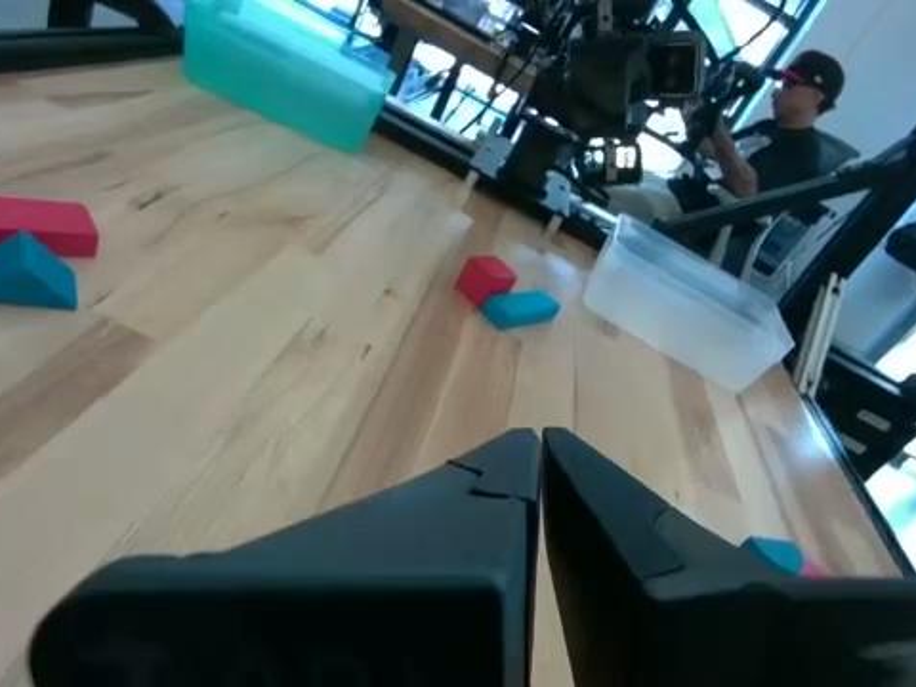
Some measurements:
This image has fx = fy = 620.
To reach the blue block at (x=20, y=275), the hand has to go left.
The gripper's remaining advance to be level with the blue block at (x=20, y=275) is 6.4 inches.
